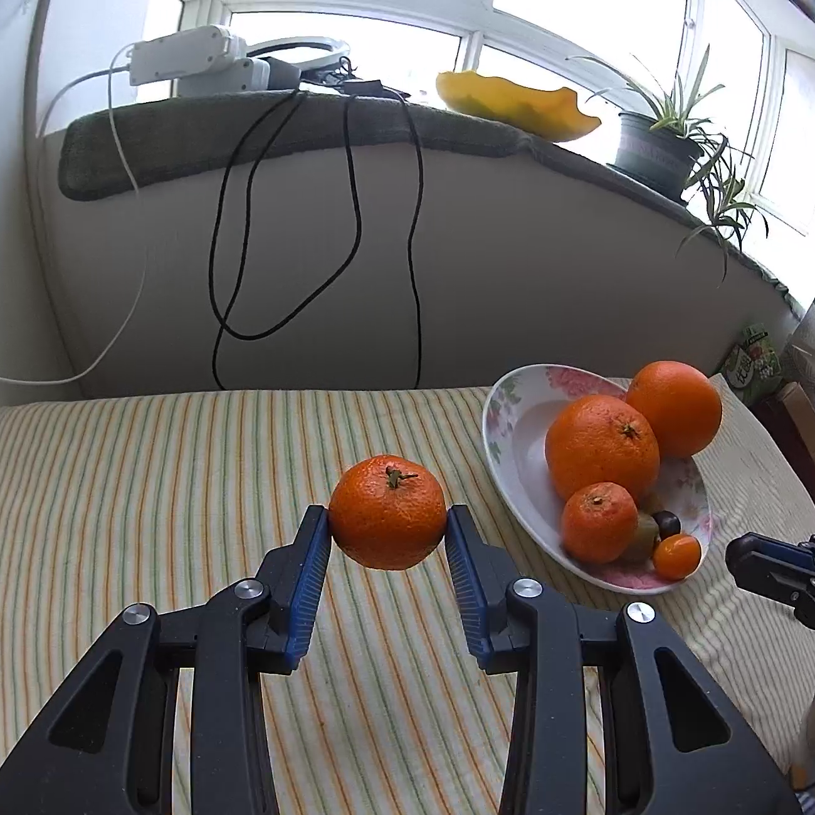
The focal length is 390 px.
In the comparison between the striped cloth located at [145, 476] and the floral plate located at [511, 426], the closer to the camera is the striped cloth.
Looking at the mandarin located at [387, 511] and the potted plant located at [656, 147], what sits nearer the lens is the mandarin.
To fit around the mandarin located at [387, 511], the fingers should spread 1.4 in.
